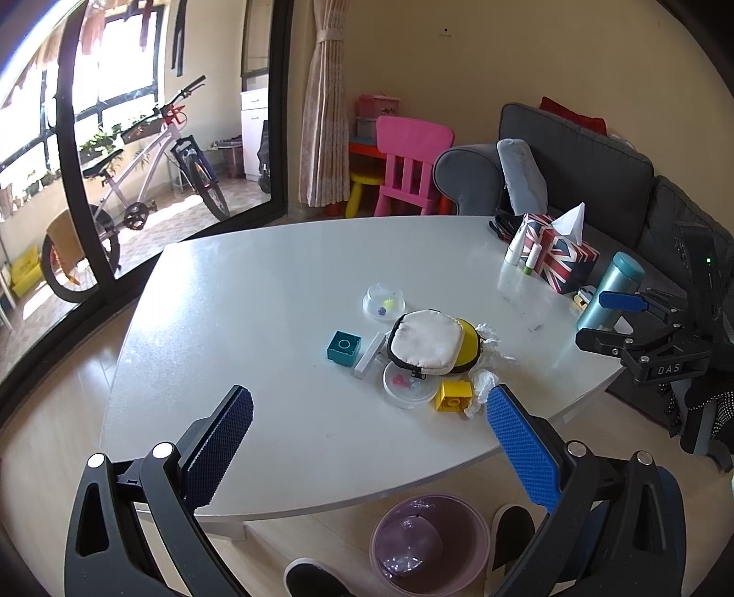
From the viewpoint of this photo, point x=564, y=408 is twelve inches away.
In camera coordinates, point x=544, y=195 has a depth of thirty inches.
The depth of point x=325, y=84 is forty inches.
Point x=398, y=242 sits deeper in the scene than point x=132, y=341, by ten inches.
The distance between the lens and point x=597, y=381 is thirteen inches.
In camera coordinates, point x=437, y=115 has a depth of fifty-five inches.
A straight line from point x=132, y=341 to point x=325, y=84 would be fifty-two inches long.
